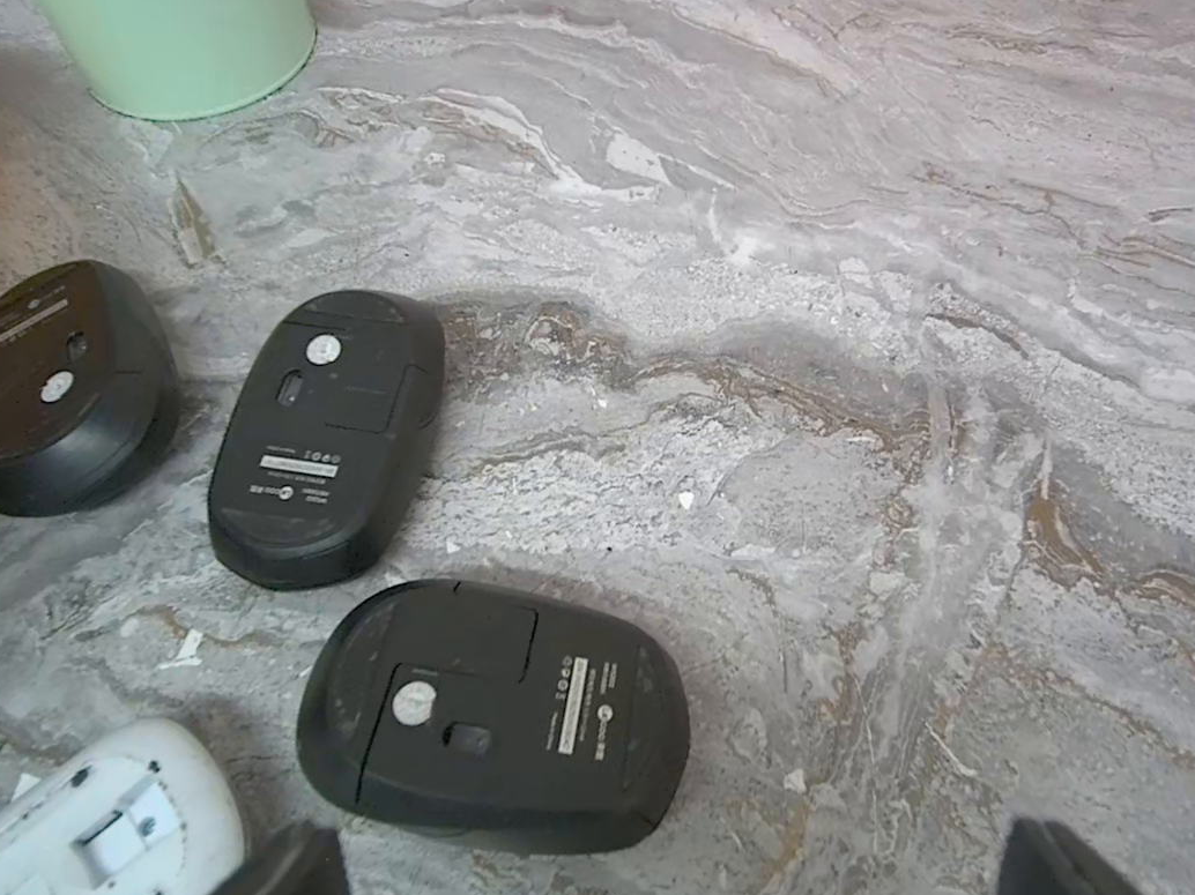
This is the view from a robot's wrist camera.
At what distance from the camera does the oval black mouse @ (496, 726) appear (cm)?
19.2 cm
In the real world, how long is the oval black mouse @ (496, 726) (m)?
0.097 m
